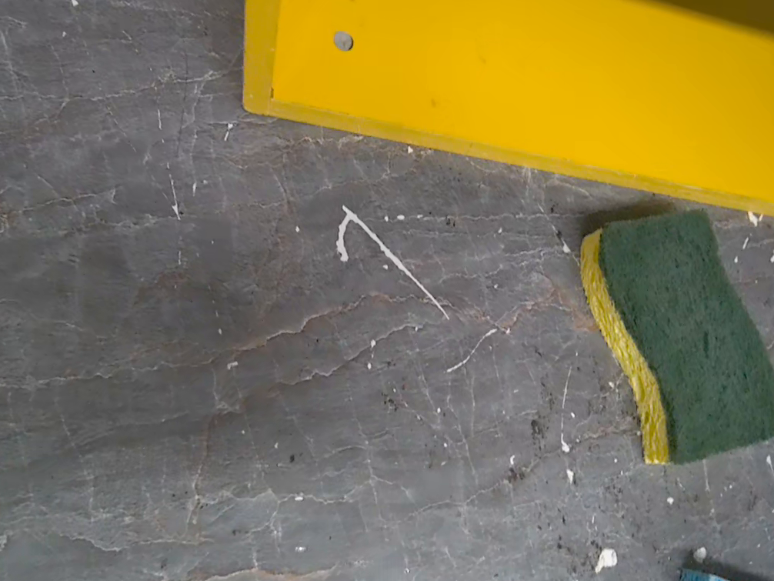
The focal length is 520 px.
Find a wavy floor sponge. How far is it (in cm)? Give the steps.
Position in the image: (686, 337)
Opposite edges: (615, 358), (747, 310)
Size in pixels = √((747 - 615)² + (358 - 310)²) = 140 px
Real size ≈ 6.7 cm
Depth = focal length · real size / size in pixels = 520 · 6.7 / 140 = 24.9 cm
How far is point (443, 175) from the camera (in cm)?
26.0
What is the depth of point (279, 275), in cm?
23.3
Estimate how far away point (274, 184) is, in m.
0.240
